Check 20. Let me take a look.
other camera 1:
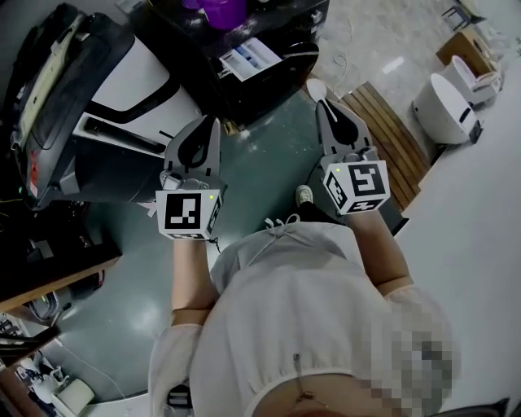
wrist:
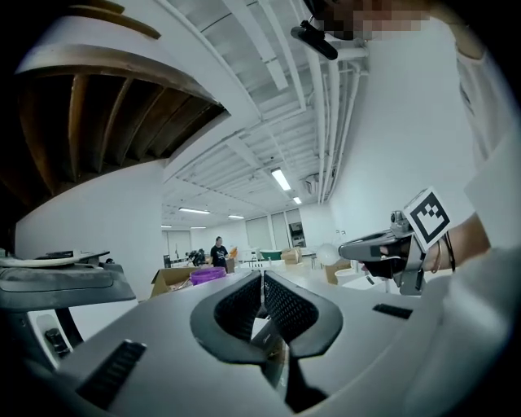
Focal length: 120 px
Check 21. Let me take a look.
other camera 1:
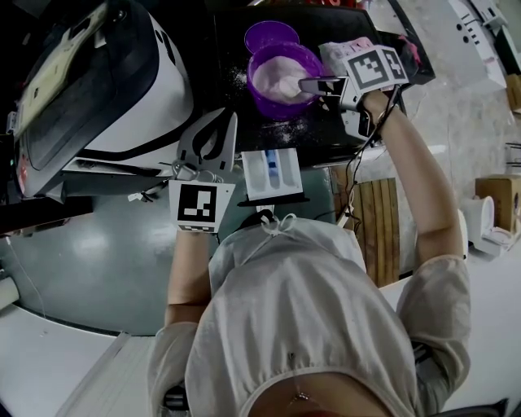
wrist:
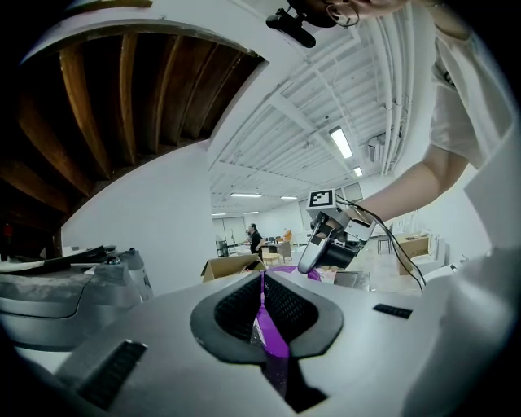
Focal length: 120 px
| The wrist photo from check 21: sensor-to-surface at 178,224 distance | 1.22 m. |
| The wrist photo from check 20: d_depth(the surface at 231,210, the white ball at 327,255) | 4.77 m. |
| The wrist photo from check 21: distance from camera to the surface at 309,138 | 1.74 m. |
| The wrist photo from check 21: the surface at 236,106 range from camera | 1.03 m. |
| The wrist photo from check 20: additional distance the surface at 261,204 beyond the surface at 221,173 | 2.62 m. |
